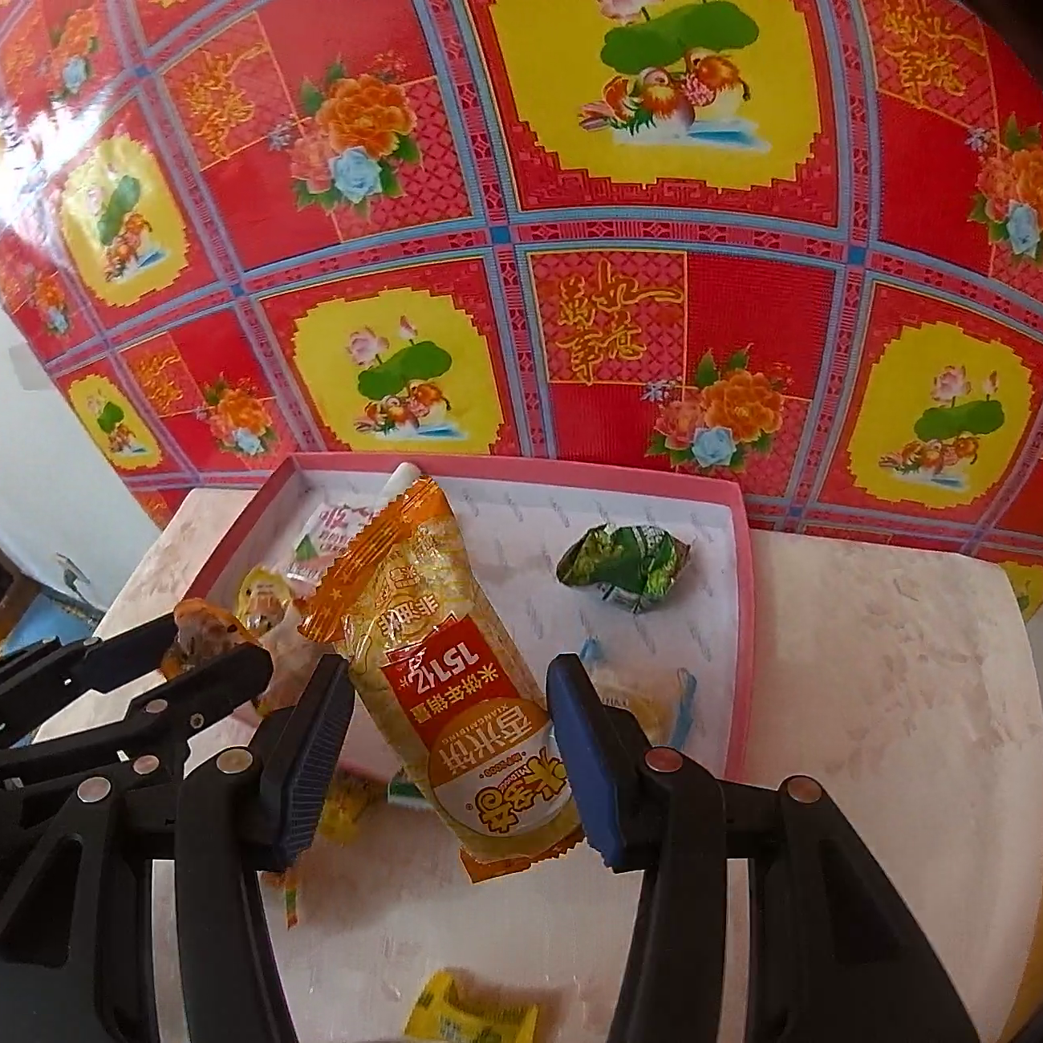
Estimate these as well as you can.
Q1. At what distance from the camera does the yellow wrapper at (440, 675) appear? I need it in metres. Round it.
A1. 0.11 metres.

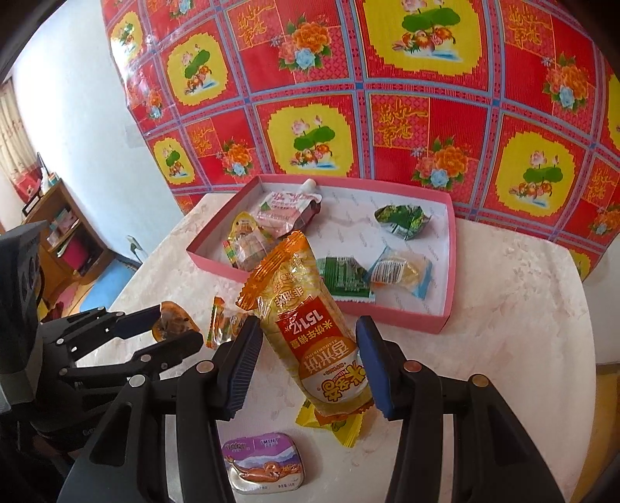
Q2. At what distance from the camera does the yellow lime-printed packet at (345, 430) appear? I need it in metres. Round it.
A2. 0.13 metres.

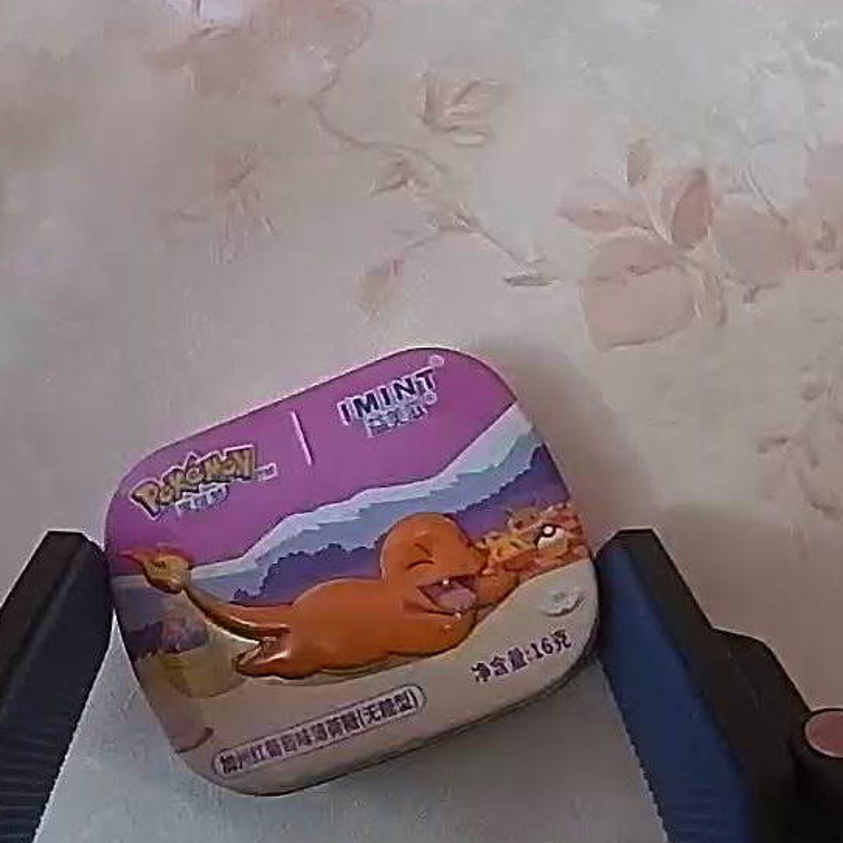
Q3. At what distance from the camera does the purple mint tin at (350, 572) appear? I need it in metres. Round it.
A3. 0.11 metres.

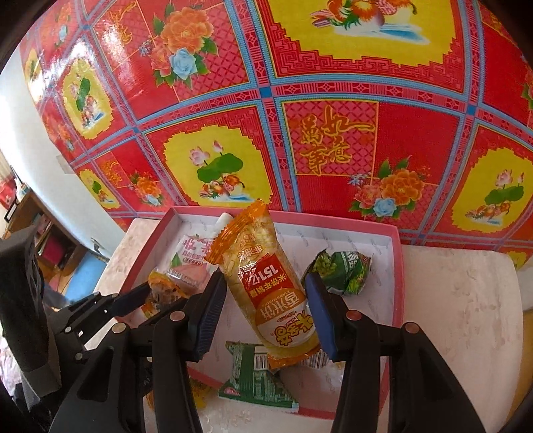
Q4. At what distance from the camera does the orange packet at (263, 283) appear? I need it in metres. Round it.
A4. 0.11 metres.

